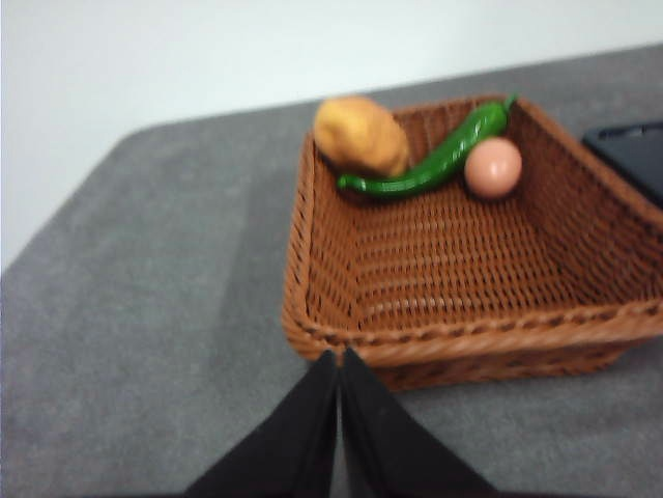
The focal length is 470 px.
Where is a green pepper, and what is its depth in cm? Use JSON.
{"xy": [435, 160], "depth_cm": 38.8}
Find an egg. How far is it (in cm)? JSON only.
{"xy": [492, 167], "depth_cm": 35.1}
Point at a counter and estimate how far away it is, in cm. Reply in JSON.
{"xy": [156, 312], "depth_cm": 33.6}
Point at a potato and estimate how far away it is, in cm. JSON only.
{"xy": [362, 136], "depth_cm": 35.4}
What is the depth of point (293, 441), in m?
0.08
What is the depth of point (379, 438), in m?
0.08
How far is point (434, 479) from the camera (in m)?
0.07
